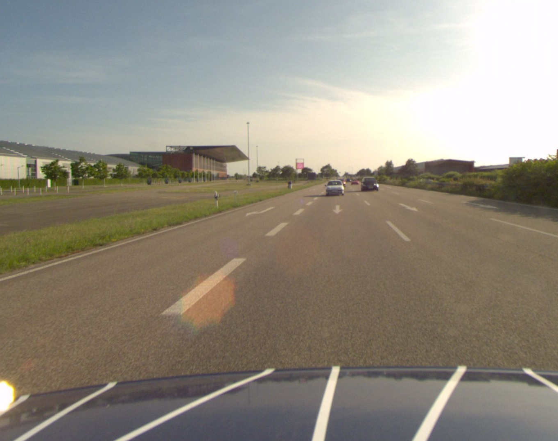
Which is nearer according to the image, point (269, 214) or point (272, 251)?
point (272, 251)

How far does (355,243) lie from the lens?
9387 mm

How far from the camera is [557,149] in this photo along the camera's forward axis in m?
31.7

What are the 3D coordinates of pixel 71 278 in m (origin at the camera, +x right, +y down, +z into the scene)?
(-3.70, 1.01, 7.72)

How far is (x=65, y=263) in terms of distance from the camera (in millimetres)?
9130

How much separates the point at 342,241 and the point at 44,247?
26.3 feet

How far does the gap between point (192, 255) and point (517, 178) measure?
1796 centimetres

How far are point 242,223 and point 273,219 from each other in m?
1.51

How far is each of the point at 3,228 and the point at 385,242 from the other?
2377cm

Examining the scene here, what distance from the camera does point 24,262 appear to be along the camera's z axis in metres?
8.88

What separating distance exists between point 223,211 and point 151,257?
11066mm

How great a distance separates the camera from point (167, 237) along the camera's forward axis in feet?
40.6

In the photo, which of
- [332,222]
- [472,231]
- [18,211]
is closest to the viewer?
[472,231]

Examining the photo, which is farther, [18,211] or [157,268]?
[18,211]

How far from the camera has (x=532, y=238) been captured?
862 cm

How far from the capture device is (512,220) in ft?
39.0

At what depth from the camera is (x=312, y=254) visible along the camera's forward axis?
835 cm

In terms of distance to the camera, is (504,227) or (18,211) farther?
(18,211)

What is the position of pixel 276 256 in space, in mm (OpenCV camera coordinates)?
(38, 765, 8393)

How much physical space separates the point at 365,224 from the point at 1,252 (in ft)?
33.7

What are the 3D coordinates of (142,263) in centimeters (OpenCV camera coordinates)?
(-279, 86, 865)

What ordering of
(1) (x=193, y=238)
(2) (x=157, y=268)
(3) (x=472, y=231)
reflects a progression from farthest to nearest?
1. (1) (x=193, y=238)
2. (3) (x=472, y=231)
3. (2) (x=157, y=268)

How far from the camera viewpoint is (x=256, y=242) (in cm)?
1036
